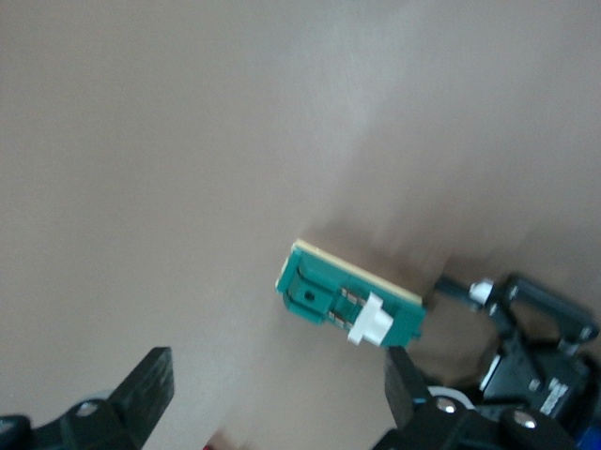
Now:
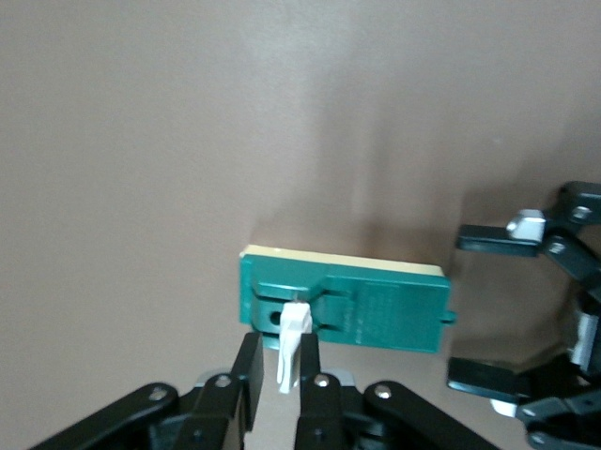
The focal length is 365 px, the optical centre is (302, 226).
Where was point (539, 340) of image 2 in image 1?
[466, 367]
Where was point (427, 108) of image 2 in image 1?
[447, 195]
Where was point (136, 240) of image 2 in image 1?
[216, 209]
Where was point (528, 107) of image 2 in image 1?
[508, 216]
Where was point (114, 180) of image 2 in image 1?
[218, 163]
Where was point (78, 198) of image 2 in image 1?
[185, 165]
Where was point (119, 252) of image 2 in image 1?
[199, 213]
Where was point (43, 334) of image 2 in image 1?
[112, 252]
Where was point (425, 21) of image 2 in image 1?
[465, 142]
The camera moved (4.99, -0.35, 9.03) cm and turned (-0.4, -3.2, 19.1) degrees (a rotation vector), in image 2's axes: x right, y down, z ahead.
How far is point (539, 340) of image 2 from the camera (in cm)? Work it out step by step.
Match in image 1: (466, 367)
Lens distortion: small
With the camera's turn undone = (466, 367) rotated by (0.4, 3.2, -19.1) degrees = (529, 302)
Shift in y = 302 - 340 = -38 px
Pixels from centre = 302 - 226 = 76 px
Depth = (focal length * move down - pixels from centre * move ahead) / shift = (365 * (-0.35) - 76 * 9.03) / (-38) = (-127.75 - 686.28) / (-38) = -814.03 / (-38) = 21.4 cm
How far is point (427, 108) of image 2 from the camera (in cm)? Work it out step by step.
Match in image 1: (447, 195)
Lens distortion: small
With the camera's turn undone = (447, 195) rotated by (0.4, 3.2, -19.1) degrees = (452, 141)
Shift in y = 141 - 108 = 33 px
Pixels from centre = 141 - 226 = -85 px
Depth = (focal length * move down - pixels from centre * move ahead) / shift = (365 * (-0.35) - (-85) * 9.03) / 33 = (-127.75 - (-767.55)) / 33 = 639.8 / 33 = 19.4 cm
